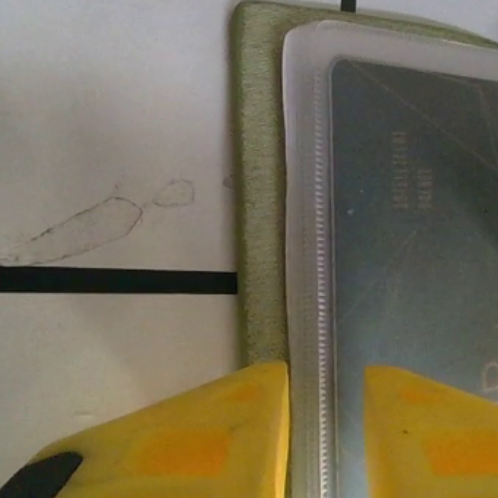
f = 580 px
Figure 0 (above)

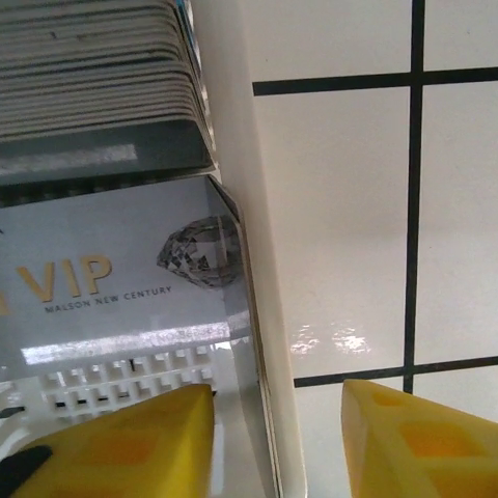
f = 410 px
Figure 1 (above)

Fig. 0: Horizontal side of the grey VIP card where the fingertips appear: left
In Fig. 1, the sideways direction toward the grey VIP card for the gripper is left.
